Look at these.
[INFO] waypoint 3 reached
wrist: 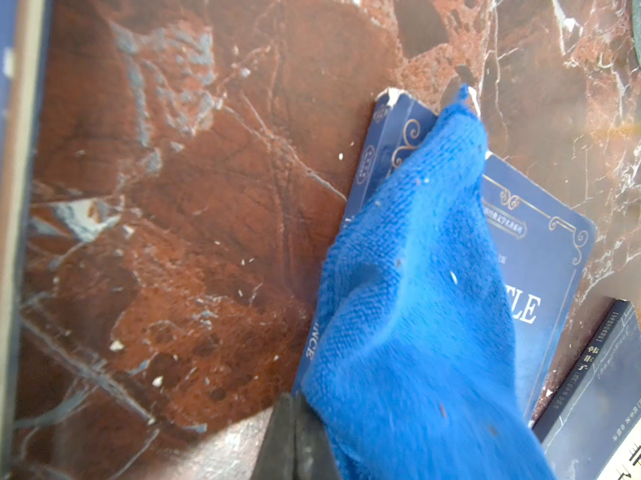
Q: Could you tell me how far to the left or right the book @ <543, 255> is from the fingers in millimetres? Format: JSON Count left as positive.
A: {"left_mm": -130}
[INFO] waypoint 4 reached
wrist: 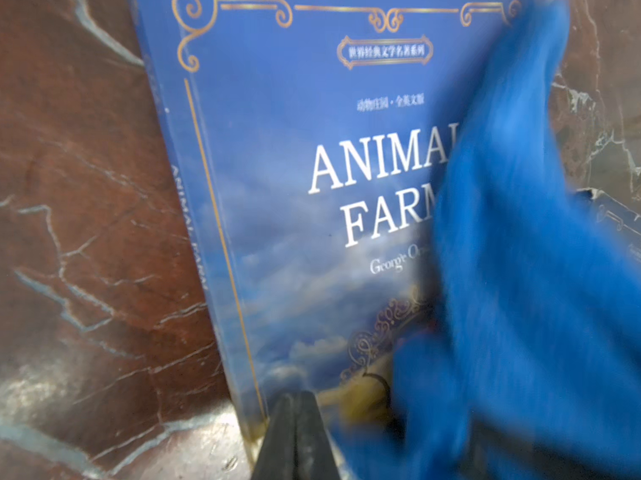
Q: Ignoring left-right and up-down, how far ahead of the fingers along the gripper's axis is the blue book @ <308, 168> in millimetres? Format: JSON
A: {"value_mm": 34}
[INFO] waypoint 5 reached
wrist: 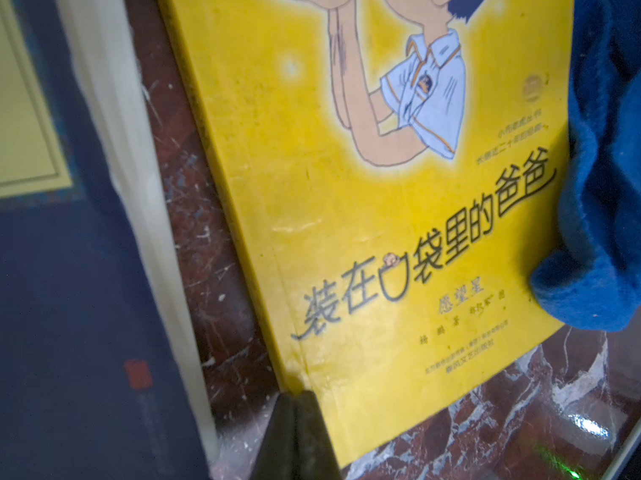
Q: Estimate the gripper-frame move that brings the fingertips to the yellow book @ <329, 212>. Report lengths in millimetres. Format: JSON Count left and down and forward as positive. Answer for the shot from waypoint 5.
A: {"left_mm": -11, "down_mm": -55, "forward_mm": 26}
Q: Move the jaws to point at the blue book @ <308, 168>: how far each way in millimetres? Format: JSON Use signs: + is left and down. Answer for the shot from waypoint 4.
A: {"left_mm": -4, "down_mm": -66}
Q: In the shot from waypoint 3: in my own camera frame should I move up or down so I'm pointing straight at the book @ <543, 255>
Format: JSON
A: {"value": "up"}
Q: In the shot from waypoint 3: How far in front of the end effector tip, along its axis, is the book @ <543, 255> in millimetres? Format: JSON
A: {"value_mm": 69}
